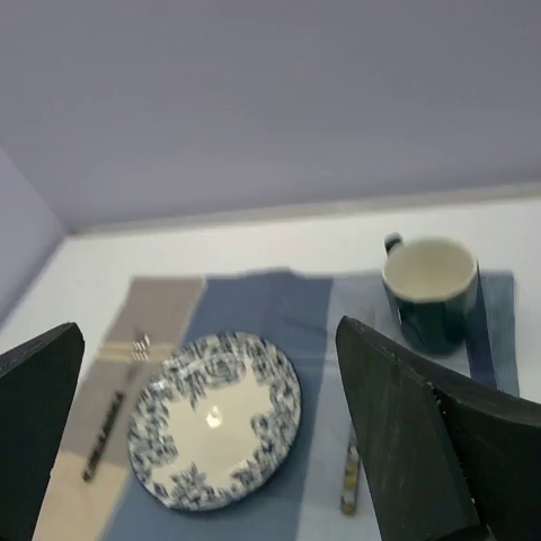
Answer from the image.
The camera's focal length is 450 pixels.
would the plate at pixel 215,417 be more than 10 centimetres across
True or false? true
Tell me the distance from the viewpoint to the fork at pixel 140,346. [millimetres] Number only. 650
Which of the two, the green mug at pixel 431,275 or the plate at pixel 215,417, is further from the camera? plate
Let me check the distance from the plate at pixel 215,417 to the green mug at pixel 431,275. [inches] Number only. 11.1
